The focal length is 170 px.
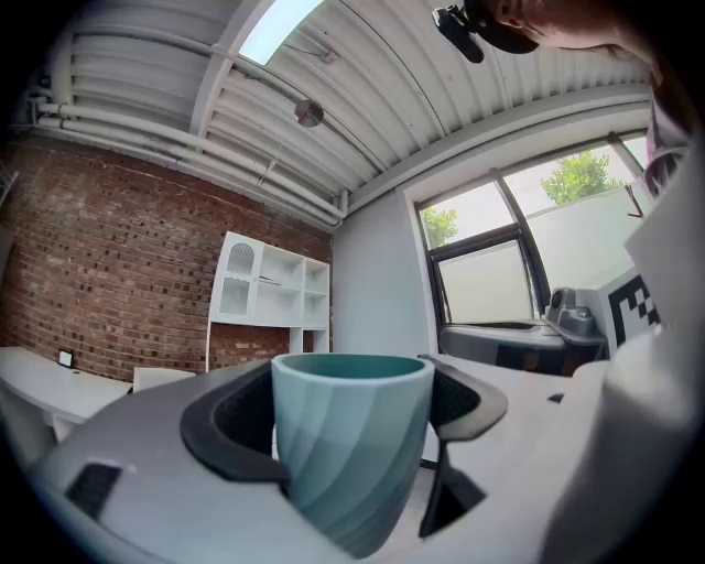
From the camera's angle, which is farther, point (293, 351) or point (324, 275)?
point (324, 275)

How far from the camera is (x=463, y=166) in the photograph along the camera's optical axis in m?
1.255

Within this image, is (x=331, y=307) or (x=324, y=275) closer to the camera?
(x=324, y=275)

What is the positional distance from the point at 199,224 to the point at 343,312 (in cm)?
167.3

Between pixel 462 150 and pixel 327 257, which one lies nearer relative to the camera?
pixel 462 150

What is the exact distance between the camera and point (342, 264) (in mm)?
2069

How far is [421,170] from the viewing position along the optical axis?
4.763 feet

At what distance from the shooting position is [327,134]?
50.26 inches

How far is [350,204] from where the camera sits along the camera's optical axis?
78.78 inches

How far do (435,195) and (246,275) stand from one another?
2012 mm

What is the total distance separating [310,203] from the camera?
1.716 m

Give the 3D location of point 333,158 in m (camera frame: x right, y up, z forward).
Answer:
(-0.202, 1.303, 1.540)

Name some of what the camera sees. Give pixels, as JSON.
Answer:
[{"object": "cup", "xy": [350, 442]}]

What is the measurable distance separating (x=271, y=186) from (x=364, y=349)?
1.831 m

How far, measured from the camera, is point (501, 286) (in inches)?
43.52

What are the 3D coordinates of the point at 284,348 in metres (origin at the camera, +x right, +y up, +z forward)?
(-0.640, -0.653, 1.456)

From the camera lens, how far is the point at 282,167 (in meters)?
1.553

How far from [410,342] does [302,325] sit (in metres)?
0.911
